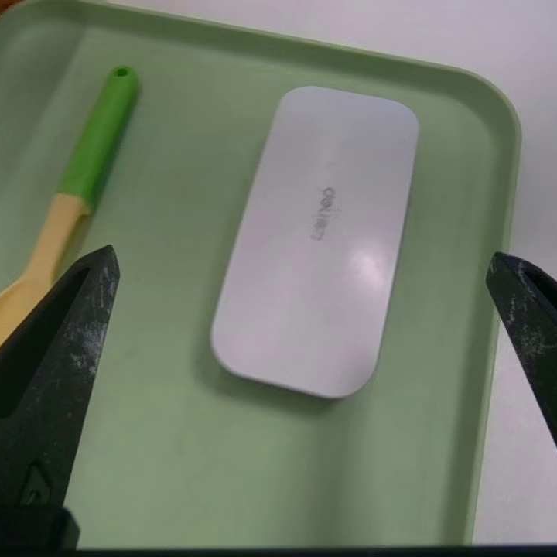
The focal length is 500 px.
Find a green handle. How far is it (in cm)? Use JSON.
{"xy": [114, 103], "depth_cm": 23.4}
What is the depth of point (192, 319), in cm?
20.8
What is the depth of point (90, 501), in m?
0.186
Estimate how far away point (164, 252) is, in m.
0.219
